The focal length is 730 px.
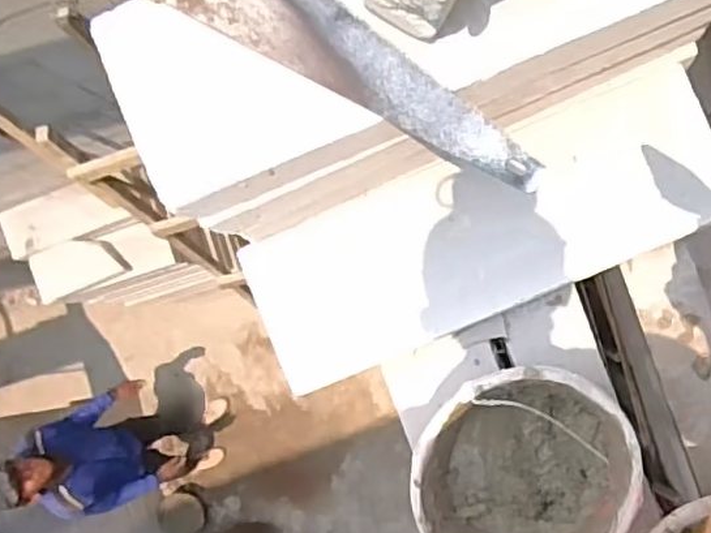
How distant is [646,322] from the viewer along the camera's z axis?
930 millimetres

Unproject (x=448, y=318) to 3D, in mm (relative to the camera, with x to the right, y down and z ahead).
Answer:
(119, 66, 911)

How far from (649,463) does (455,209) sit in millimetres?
426

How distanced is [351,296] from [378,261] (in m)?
0.06

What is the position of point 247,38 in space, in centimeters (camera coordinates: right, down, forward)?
(-9.4, -21.1, 73.9)

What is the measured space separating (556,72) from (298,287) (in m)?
0.43

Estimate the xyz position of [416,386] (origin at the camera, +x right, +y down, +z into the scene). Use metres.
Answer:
(0.087, 0.165, 0.998)

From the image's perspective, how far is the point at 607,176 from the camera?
2.867 ft

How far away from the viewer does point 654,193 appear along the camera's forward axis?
2.825 feet

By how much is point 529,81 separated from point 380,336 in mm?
409

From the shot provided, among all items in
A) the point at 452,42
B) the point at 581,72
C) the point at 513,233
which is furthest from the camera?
the point at 513,233

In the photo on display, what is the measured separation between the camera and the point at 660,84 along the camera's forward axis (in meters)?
0.85

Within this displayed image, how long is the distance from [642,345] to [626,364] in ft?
0.11

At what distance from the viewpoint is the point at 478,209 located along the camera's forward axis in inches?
35.69

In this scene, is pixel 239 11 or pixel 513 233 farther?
pixel 513 233

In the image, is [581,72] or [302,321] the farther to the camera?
[302,321]

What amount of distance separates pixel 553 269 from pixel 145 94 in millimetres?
487

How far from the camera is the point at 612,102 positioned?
85.9 centimetres

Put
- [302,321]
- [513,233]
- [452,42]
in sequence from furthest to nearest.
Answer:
1. [302,321]
2. [513,233]
3. [452,42]

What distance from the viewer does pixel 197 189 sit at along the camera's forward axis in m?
0.80

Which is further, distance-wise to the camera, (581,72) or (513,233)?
(513,233)

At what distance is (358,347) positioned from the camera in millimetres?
1005

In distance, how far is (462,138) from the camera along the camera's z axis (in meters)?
0.69
